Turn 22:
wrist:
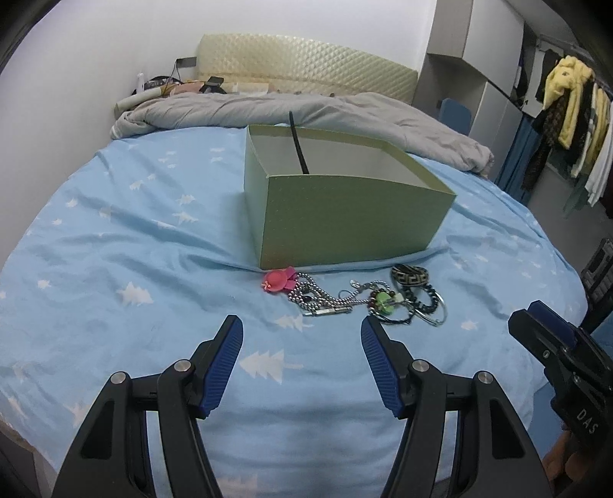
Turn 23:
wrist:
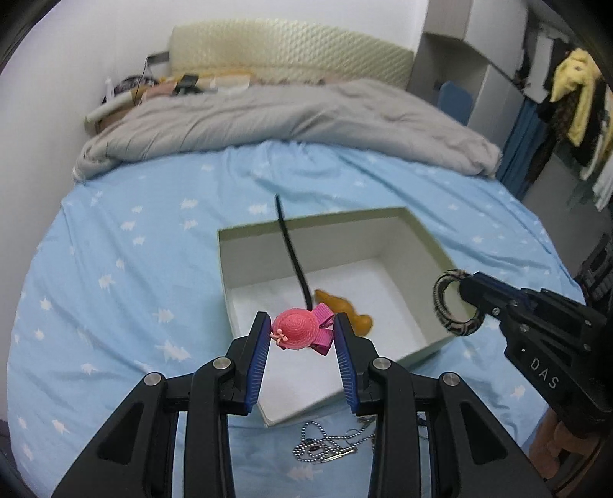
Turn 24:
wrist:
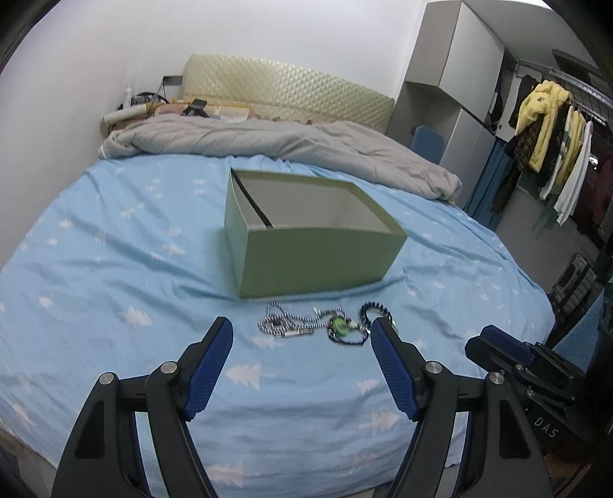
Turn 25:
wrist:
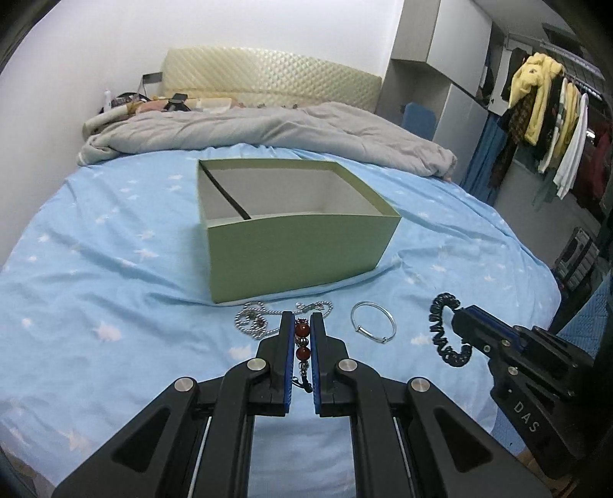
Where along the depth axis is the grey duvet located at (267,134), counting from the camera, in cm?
The z-distance from the camera to the grey duvet located at (267,134) is 71.2 cm.
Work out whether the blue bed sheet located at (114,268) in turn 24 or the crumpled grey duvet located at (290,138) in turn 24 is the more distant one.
Out of the blue bed sheet located at (114,268) in turn 24 and the crumpled grey duvet located at (290,138) in turn 24, the one further from the camera is the crumpled grey duvet.
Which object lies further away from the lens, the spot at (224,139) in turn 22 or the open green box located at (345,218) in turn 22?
Of the two, the spot at (224,139) in turn 22 and the open green box located at (345,218) in turn 22, the farther is the spot at (224,139) in turn 22.
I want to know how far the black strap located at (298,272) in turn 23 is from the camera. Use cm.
Relative to the camera, the black strap located at (298,272) in turn 23 sits at a depth of 24.9 cm.
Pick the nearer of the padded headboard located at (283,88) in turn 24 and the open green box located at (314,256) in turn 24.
Comparing the padded headboard located at (283,88) in turn 24 with the open green box located at (314,256) in turn 24, the nearer to the camera is the open green box.
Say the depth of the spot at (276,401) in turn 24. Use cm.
The distance from the camera to the spot at (276,401) in turn 24 is 19.9 cm.
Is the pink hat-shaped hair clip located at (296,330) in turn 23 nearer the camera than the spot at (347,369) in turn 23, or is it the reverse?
Of the pink hat-shaped hair clip located at (296,330) in turn 23 and the spot at (347,369) in turn 23, the shallower in depth is the spot at (347,369) in turn 23.
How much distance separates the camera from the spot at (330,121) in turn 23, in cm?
From where the picture was taken, the spot at (330,121) in turn 23 is about 57.3 cm away.
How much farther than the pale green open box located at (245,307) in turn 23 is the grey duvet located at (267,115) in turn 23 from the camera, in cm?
The offset in depth of the grey duvet located at (267,115) in turn 23 relative to the pale green open box located at (245,307) in turn 23 is 26.3 cm.
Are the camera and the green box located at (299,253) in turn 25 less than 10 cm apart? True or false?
False
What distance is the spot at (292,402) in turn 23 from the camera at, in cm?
Measured from the camera, the spot at (292,402) in turn 23 is 22.1 cm away.
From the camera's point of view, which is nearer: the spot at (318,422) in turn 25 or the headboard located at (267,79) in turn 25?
Of the spot at (318,422) in turn 25 and the headboard located at (267,79) in turn 25, the one in front from the camera's view is the spot at (318,422) in turn 25.
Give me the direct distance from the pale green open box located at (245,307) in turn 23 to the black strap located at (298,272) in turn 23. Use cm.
In the real scene, the pale green open box located at (245,307) in turn 23 and the black strap located at (298,272) in turn 23 are separated by 9.0 cm, point to point.
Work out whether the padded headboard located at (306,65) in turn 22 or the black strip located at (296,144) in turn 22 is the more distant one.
Of the padded headboard located at (306,65) in turn 22 and the black strip located at (296,144) in turn 22, the one sitting further away is the padded headboard.
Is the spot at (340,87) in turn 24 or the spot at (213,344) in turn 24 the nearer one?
Between the spot at (213,344) in turn 24 and the spot at (340,87) in turn 24, the nearer to the camera turns out to be the spot at (213,344) in turn 24.
